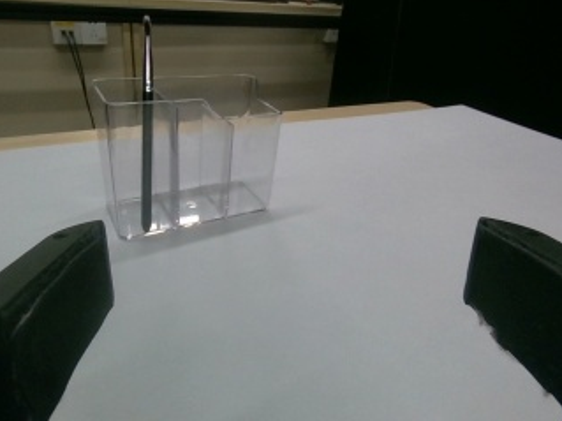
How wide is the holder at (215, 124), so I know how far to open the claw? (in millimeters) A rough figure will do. 127 mm
